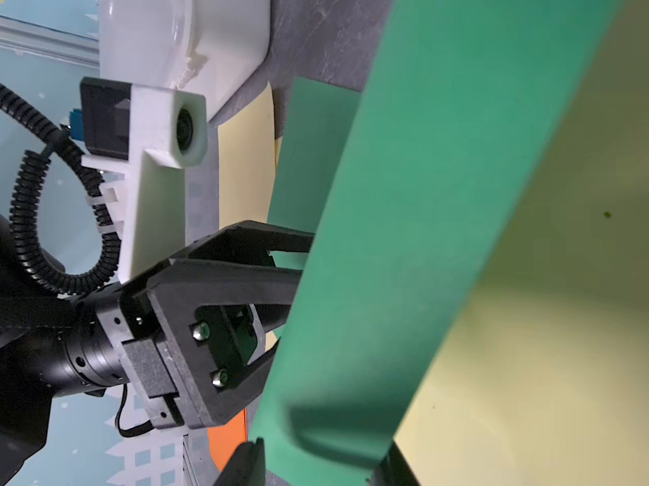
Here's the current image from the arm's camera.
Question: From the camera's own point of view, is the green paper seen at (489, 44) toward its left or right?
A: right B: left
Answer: A

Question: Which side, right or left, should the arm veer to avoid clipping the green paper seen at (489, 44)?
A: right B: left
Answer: B

